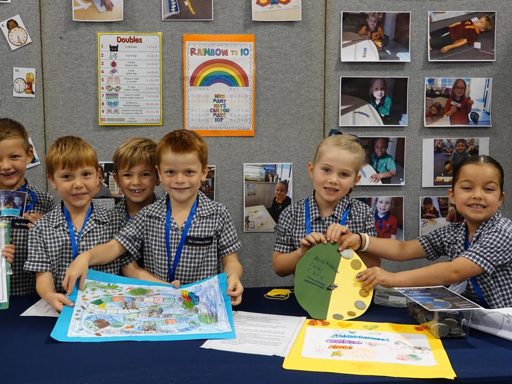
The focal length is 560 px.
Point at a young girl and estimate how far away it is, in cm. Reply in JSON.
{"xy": [461, 243], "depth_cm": 149.2}
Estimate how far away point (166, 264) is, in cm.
156.3
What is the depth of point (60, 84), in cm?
196.6
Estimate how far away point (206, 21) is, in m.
1.97
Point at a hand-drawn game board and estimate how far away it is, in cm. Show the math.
Position in the image: (145, 311)
Opposite edges: (61, 313), (230, 309)
Span in pixels = √((230 - 61)² + (313 - 309)²) = 169 px
Actual span ≈ 39.5 cm
Depth = focal length · actual span / span in pixels = 560 · 39.5 / 169 = 130.9 cm
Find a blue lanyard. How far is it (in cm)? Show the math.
Position in the image: (181, 242)
Opposite edges: (168, 281), (196, 197)
Span in pixels = √((196 - 168)² + (281 - 197)²) = 89 px
Actual span ≈ 24.5 cm
Depth = focal length · actual span / span in pixels = 560 · 24.5 / 89 = 154.2 cm
